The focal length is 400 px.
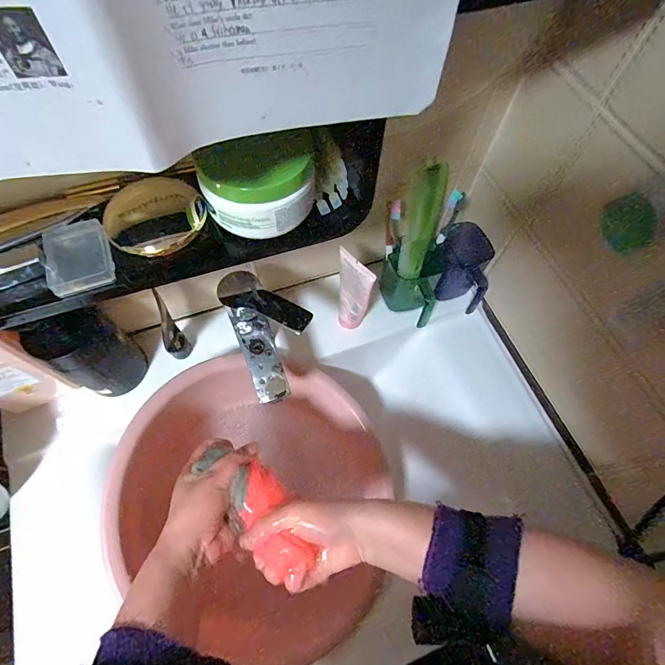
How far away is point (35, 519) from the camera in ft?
1.64

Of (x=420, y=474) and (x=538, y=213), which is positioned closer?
(x=538, y=213)

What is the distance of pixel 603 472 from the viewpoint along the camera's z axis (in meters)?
0.48

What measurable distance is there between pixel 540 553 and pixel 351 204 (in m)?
0.32

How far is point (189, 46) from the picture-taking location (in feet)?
0.52

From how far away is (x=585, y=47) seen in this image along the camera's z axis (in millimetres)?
363

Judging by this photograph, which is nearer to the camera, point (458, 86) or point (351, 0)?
point (351, 0)

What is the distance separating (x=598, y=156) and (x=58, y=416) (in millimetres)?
706

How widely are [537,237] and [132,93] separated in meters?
0.47

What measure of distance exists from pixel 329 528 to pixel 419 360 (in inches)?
13.54

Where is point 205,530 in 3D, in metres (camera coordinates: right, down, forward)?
(-0.112, 0.174, 0.349)

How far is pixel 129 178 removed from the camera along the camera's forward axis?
345 millimetres

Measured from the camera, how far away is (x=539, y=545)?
0.31m

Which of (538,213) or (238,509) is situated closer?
(238,509)

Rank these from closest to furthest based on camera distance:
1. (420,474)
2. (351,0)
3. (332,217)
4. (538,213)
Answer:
(351,0)
(332,217)
(538,213)
(420,474)

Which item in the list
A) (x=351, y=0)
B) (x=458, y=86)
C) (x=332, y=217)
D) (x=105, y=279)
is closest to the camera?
(x=351, y=0)

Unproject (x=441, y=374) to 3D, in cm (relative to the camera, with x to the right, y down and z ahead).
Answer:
(17.1, 6.6, 61.9)

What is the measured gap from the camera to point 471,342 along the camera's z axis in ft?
1.98

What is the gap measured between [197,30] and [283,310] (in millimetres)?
304

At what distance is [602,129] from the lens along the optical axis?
0.37m

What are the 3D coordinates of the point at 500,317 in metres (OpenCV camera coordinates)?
(0.254, -0.023, 0.599)

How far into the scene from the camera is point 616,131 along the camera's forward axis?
35.5 centimetres

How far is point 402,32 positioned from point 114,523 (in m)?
0.45
